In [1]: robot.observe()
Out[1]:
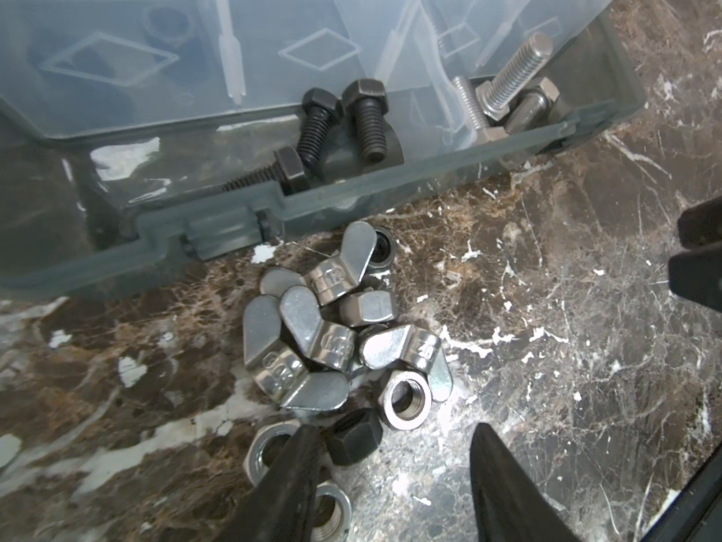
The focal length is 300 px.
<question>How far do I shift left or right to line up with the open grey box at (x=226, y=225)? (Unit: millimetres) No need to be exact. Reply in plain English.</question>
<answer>I'd say 50 millimetres to the left.</answer>
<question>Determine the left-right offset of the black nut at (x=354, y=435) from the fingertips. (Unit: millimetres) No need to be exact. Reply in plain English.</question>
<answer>14 millimetres to the left, approximately.</answer>
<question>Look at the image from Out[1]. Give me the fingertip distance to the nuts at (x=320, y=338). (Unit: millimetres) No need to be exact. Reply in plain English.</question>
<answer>The nuts at (x=320, y=338) are 50 millimetres away.</answer>
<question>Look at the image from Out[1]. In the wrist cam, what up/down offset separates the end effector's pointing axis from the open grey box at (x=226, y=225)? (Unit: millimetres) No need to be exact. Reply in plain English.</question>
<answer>Nudge it 57 millimetres up.</answer>
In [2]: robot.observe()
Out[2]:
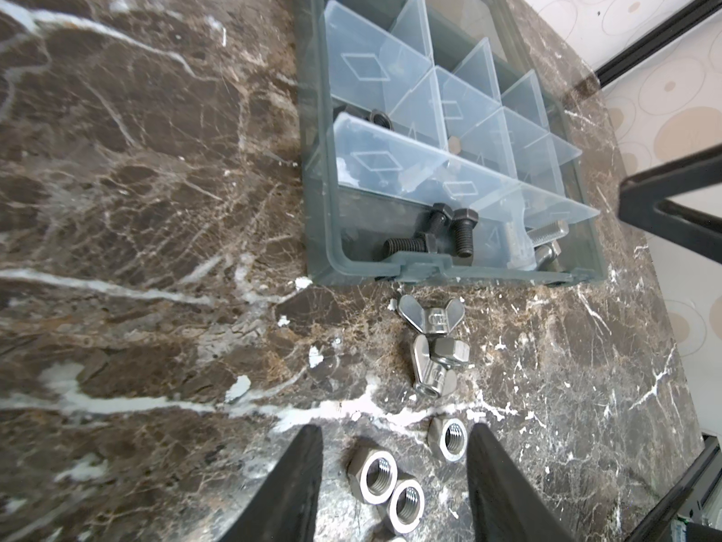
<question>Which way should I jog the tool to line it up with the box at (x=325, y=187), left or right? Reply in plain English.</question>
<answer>Pretty sure it's left.</answer>
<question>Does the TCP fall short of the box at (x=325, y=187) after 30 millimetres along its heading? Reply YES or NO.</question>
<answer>YES</answer>
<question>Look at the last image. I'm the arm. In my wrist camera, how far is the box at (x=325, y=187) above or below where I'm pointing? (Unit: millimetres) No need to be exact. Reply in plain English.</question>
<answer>56 millimetres up.</answer>
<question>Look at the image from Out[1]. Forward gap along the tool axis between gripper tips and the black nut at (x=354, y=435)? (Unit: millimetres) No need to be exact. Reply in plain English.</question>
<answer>Something like 18 millimetres.</answer>
